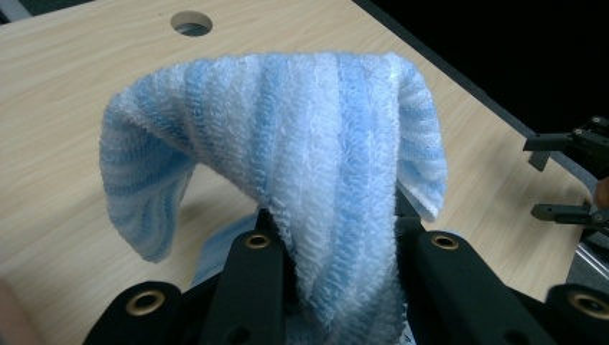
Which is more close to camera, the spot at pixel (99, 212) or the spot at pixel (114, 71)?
the spot at pixel (99, 212)

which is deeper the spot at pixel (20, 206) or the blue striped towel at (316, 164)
the spot at pixel (20, 206)

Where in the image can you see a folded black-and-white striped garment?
The camera can't see the folded black-and-white striped garment from here.

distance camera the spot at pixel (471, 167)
38.0 cm

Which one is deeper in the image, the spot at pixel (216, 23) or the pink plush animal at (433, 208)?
I don't see the pink plush animal anywhere in the frame.

